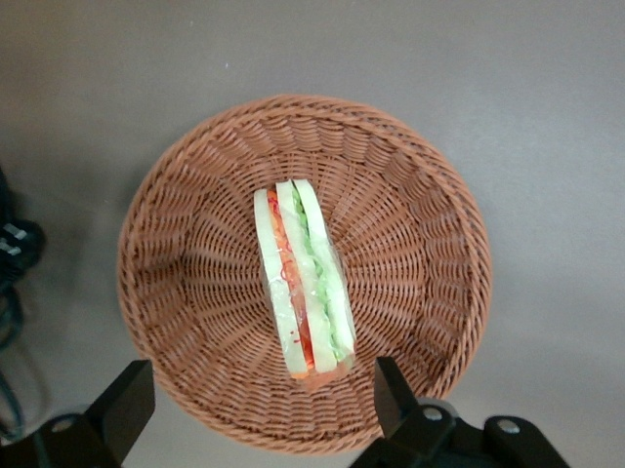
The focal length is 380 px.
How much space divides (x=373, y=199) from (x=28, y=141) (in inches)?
12.18

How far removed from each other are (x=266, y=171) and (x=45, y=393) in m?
0.320

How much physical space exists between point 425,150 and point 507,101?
0.107 meters

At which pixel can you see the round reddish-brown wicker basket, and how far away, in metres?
[187,274], 0.342 metres

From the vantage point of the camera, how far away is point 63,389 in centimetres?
37.9

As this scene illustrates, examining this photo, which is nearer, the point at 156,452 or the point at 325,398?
the point at 325,398

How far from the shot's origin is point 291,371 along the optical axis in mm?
227

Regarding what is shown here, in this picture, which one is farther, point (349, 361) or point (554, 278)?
point (554, 278)

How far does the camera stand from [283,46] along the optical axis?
12.39 inches

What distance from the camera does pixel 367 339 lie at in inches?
13.45

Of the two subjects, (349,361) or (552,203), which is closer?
(349,361)

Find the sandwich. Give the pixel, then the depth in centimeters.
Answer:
(304, 283), 24.8 centimeters

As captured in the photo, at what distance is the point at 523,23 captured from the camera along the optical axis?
0.305m

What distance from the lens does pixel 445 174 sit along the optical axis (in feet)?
0.893

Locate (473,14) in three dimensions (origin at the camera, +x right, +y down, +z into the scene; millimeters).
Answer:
(128, -183, 305)

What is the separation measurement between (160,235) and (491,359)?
320 millimetres

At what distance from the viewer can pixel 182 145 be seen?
276 mm

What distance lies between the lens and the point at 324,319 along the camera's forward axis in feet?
0.770

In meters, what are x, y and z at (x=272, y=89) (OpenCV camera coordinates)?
(-0.036, -0.127, 0.321)
